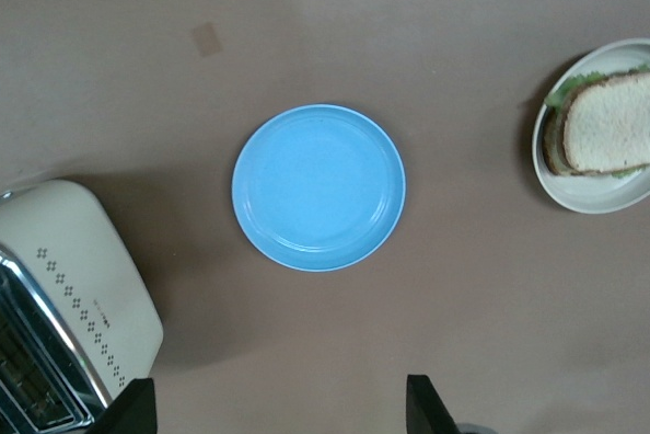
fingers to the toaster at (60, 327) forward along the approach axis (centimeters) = 18
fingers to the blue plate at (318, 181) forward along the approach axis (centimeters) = 34
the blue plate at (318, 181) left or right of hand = right
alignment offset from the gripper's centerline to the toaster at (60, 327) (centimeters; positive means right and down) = -20, 4
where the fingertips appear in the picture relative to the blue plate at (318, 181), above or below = below
